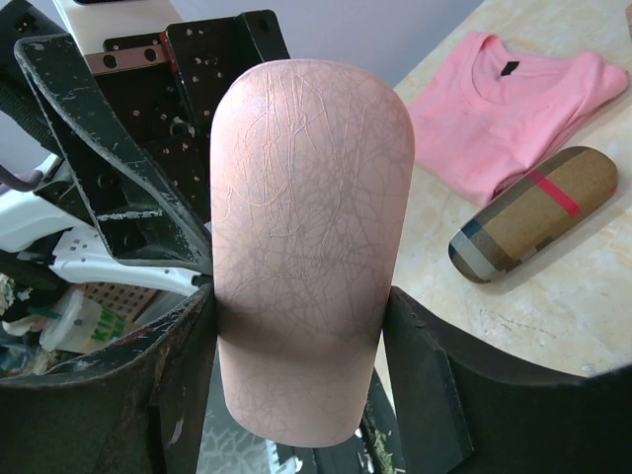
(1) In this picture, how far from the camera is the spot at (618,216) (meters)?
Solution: About 0.327 m from the camera.
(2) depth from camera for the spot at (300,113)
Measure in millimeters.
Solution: Approximately 102 mm.
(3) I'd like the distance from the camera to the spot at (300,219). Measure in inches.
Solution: Looks like 4.3 in.
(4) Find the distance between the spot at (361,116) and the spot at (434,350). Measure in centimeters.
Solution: Looks like 6.2 cm.
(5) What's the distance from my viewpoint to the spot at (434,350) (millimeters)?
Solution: Approximately 88 mm.
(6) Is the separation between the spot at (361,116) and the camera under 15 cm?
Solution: Yep.
